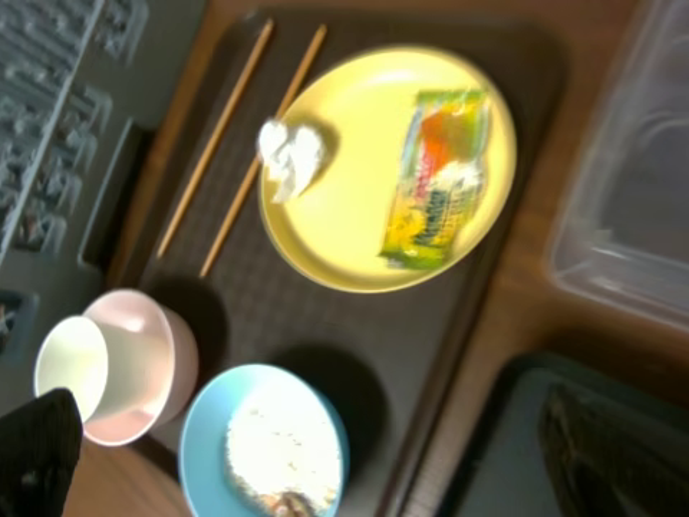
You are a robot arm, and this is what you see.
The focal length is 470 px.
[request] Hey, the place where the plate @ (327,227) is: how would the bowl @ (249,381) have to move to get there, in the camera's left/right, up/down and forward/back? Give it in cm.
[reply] Right 5.8 centimetres, up 11.2 centimetres, forward 2.2 centimetres
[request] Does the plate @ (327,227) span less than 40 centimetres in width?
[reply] Yes
